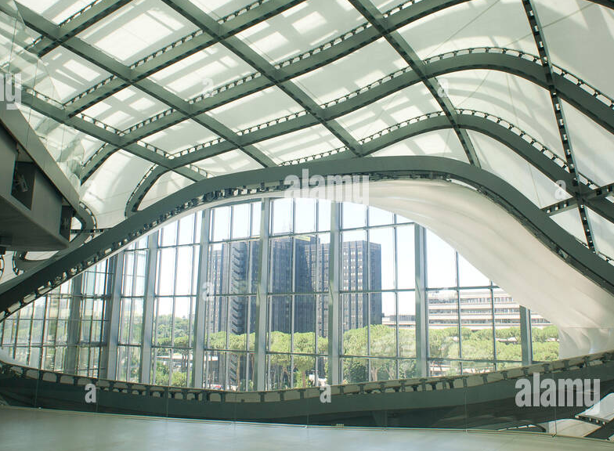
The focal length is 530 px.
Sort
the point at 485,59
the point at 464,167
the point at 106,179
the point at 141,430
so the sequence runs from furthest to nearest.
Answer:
the point at 106,179
the point at 485,59
the point at 464,167
the point at 141,430

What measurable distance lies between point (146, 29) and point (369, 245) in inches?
769

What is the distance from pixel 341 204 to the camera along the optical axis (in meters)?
36.5

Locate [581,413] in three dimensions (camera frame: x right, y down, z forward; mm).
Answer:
(4926, 3377, 9306)

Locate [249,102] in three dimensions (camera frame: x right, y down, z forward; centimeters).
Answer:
(-287, -622, 2692)

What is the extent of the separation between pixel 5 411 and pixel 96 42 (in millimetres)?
15382

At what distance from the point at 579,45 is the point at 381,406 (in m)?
13.5

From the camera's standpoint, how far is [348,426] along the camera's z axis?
10.6 metres

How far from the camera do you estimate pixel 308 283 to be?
3726 cm

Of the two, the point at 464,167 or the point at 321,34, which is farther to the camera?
the point at 321,34

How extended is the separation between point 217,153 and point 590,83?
2043 cm

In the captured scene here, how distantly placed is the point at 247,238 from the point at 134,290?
1178 cm

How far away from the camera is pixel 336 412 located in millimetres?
14288

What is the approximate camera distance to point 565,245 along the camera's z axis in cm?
1659

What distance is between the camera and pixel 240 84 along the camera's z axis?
82.6ft

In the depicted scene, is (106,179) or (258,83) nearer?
(258,83)

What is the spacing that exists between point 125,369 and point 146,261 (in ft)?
29.4

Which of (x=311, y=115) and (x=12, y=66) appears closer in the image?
(x=12, y=66)

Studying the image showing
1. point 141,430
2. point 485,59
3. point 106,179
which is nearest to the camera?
point 141,430

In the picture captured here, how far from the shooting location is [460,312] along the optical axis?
31047 mm

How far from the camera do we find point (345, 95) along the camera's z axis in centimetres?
2628

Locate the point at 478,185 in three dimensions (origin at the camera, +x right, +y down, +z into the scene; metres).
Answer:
(5.77, -1.32, 17.53)

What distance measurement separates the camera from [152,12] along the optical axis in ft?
66.8
